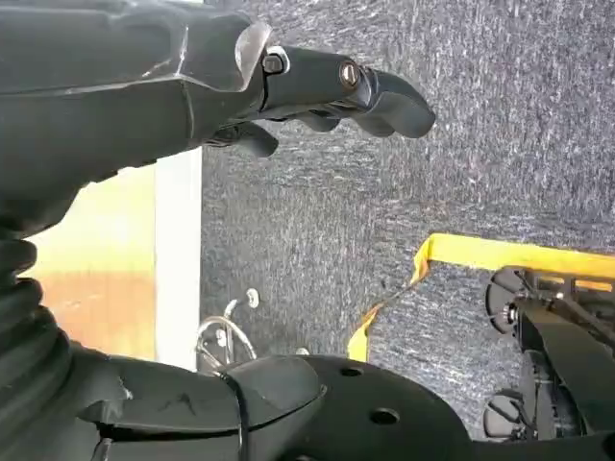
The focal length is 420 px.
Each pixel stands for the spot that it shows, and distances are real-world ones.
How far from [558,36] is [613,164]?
0.173 m

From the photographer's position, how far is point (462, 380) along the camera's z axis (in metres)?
0.624

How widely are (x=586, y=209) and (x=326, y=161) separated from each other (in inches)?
16.77

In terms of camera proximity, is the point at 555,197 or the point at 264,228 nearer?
the point at 555,197

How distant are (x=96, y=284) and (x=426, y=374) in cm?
75.5

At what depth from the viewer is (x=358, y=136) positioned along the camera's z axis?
723mm

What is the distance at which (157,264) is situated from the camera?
1.084 metres

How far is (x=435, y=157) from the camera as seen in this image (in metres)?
0.629

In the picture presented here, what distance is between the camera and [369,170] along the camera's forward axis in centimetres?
71.4

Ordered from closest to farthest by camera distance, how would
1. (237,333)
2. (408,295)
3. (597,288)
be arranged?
(597,288)
(408,295)
(237,333)

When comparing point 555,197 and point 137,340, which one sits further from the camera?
point 137,340

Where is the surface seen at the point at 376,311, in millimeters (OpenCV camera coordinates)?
(120, 141, 722)

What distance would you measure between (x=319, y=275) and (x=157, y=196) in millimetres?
511

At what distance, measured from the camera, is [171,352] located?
1.121 m

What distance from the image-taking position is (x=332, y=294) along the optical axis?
784 millimetres

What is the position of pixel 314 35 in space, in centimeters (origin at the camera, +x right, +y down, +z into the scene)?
(1.4, -36.3, 77.5)

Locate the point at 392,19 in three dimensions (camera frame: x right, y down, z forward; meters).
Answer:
(0.137, -0.338, 0.664)

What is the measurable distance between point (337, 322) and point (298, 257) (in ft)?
0.496

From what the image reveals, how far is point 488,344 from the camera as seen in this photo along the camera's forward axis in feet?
1.945

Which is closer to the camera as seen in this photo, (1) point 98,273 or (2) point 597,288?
(2) point 597,288

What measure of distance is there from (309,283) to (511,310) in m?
0.398

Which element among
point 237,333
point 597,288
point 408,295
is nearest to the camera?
point 597,288

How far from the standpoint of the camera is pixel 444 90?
0.613 meters
